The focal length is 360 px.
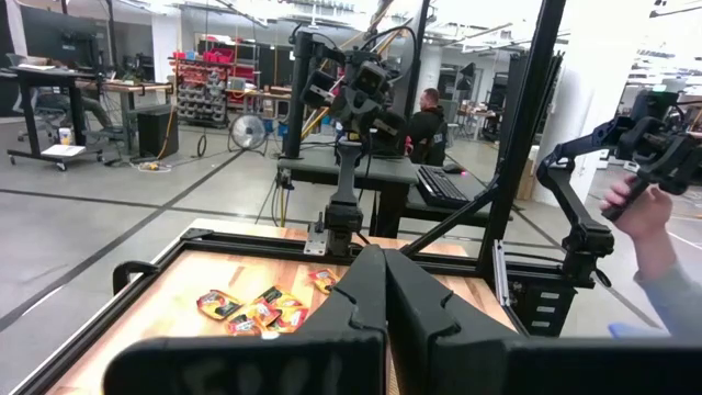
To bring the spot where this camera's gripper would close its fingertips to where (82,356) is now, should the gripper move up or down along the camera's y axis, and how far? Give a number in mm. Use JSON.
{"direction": "down", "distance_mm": 186}

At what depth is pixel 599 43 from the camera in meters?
2.813

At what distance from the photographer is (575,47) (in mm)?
2940

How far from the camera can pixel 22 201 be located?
88.20 inches

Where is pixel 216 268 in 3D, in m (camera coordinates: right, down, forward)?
(-0.255, 0.126, 0.656)

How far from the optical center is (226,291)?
0.606 m

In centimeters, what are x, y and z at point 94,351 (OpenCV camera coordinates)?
(-34.9, 20.3, 47.2)

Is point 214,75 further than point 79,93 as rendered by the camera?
Yes

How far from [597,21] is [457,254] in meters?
3.066

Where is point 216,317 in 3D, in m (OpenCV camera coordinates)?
(-0.210, 0.179, 0.541)

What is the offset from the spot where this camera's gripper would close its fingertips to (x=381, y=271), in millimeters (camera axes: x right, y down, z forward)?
(-3, -2, -22)

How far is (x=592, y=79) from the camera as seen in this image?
2.883 m

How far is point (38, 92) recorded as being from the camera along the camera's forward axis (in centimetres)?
303.8

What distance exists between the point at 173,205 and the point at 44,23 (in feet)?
6.565

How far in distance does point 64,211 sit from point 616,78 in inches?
159.99

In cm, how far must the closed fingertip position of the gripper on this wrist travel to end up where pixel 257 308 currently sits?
50.8

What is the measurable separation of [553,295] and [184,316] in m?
0.651

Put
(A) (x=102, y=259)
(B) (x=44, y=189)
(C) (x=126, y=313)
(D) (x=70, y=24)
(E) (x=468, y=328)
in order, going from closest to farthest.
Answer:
(E) (x=468, y=328), (C) (x=126, y=313), (A) (x=102, y=259), (B) (x=44, y=189), (D) (x=70, y=24)

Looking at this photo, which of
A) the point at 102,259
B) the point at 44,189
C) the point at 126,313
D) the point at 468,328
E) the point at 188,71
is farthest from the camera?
the point at 188,71

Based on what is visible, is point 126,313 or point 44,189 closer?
point 126,313

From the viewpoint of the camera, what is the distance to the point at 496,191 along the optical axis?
0.664 m

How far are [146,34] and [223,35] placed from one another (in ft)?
2.669

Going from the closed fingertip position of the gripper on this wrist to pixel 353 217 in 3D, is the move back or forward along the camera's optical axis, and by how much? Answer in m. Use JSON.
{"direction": "forward", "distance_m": 0.580}

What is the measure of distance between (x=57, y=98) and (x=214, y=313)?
367.1 cm

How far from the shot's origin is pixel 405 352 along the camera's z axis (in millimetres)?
77

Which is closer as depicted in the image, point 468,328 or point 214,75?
point 468,328

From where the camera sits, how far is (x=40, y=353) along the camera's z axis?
132.3 cm
